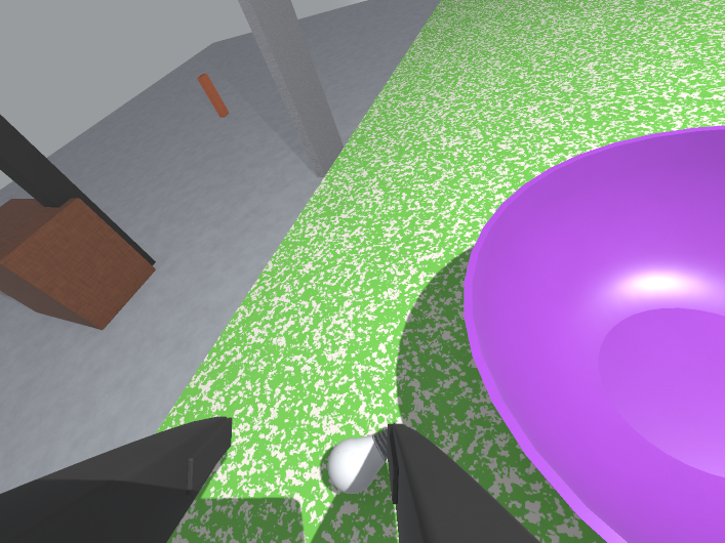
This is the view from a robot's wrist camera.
- Please determine how far apart the bulb @ (357, 462) and the point at (310, 300) are. Use centimeters.
- Estimated: 12 centimeters.
- Along the viewing direction, how far away is the point at (310, 300) in centimeters?
- 24 centimeters from the camera.
- Less than 23 centimeters from the camera: is that where the bulb @ (357, 462) is? Yes or no?
- Yes.
- How far does the point at (89, 371) sit from the point at (702, 19) in centimeters?
- About 174 centimeters.
